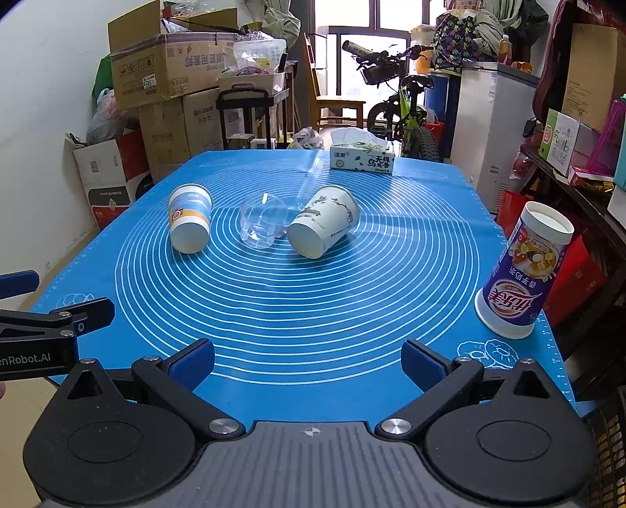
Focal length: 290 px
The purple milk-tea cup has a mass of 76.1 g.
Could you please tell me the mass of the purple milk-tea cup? 76.1 g
Which one's nearer, the surface at 343,66 or the blue-and-orange paper cup seen at 190,219? The blue-and-orange paper cup seen at 190,219.
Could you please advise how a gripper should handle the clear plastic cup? Grip it gently to avoid crushing it.
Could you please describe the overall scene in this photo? A table covered with a blue mat stands in a cluttered room, with several cups and a tissue box on top. Black gripper parts are visible at the near edge of the view. Cardboard boxes, a bicycle and other household items fill the background.
Depth reading at the blue silicone mat seen at 313,297? Roughly is fine. About 300 millimeters.
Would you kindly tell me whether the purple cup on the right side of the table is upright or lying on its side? The purple cup is standing upright.
